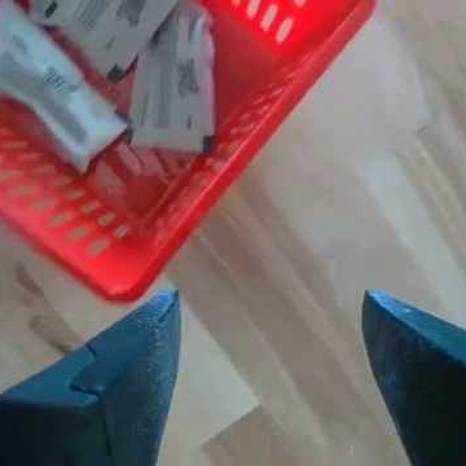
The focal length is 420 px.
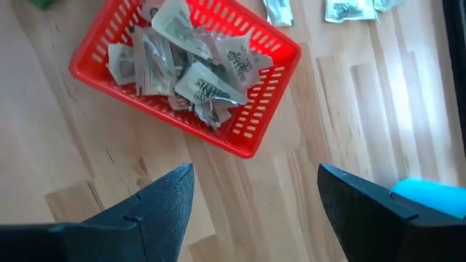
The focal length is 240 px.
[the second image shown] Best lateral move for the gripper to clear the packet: left.
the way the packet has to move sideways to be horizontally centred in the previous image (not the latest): right.
